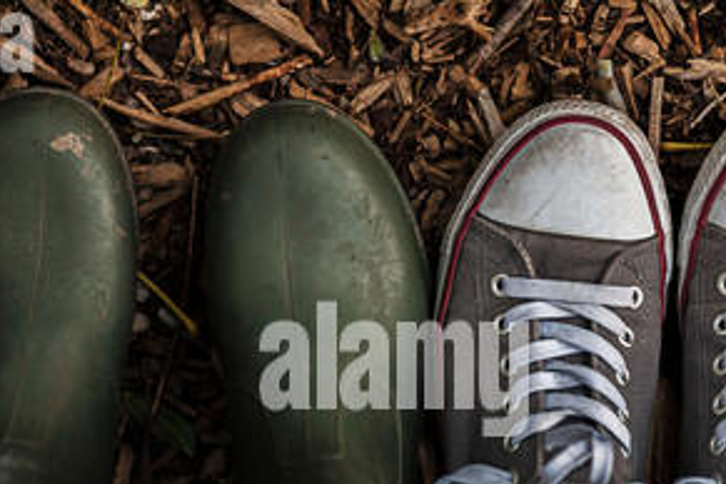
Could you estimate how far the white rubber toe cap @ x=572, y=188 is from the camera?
Roughly 67.3 cm from the viewpoint.
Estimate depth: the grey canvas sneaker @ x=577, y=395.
About 66.6 cm from the camera.
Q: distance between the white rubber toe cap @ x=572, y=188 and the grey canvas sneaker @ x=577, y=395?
About 9.3 cm apart.
